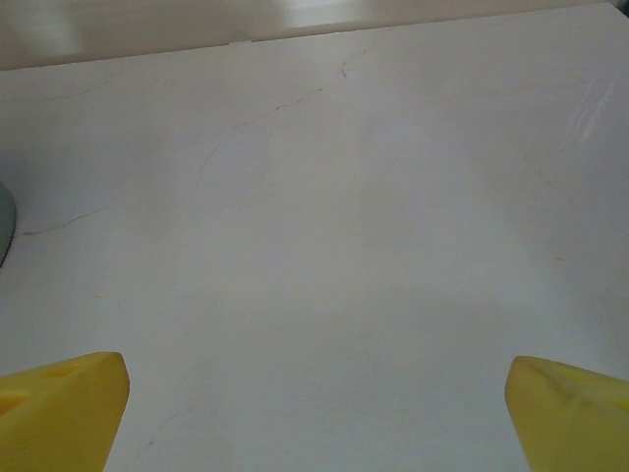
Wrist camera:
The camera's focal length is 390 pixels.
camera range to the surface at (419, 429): 14.7 cm
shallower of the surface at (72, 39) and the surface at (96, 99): the surface at (96, 99)
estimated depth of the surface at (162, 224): 23.1 cm
